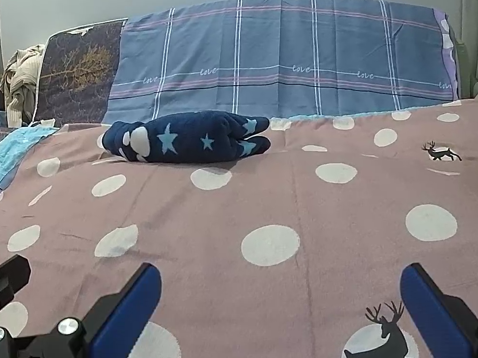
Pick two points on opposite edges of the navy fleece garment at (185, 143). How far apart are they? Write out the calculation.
True size ≈ 9.3 cm
Edges: (185, 112), (185, 162)
Size in pixels = 162 − 112 = 50 px
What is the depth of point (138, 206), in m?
0.407
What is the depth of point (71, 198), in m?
0.440
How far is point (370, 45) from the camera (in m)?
1.057
